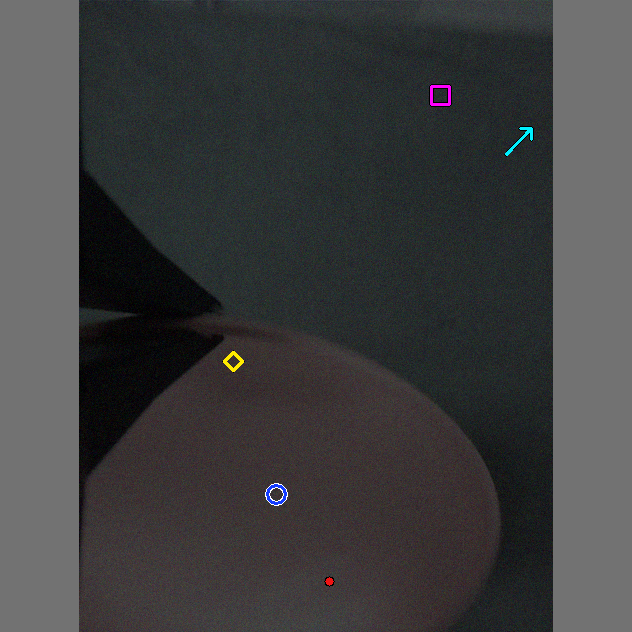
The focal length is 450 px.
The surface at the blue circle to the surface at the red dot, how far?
about 4.7cm

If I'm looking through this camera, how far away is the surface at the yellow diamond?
about 12.8cm

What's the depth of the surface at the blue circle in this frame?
about 16.0cm

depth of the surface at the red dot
about 17.5cm

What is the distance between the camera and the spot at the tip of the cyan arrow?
about 50.0cm

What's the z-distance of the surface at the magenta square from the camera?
about 49.5cm

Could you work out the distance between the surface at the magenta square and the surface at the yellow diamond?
about 47.9cm

